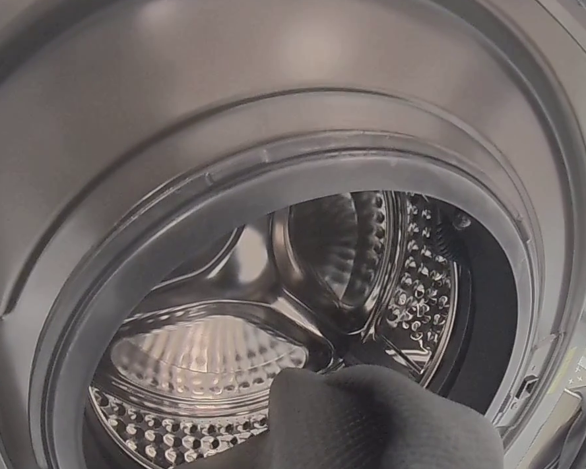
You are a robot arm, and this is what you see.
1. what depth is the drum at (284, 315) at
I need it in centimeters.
Roughly 48.4 cm
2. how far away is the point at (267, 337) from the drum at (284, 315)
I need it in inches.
Roughly 1.7 in
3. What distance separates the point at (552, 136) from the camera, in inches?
Roughly 6.4 in
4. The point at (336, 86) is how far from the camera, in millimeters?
Roughly 120 mm
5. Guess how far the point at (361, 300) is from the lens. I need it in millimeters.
Roughly 543 mm
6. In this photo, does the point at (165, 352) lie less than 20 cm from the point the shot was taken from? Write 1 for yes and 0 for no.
0
